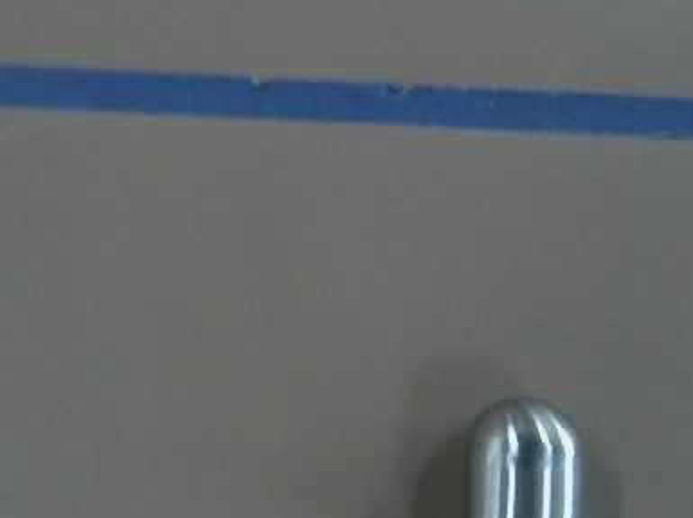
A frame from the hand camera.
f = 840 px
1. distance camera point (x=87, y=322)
~18.8 centimeters
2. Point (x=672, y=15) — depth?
~19.8 centimeters
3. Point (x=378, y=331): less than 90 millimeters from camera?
no
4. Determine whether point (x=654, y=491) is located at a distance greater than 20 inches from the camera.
no
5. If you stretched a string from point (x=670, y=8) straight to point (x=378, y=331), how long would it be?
~10.3 centimeters
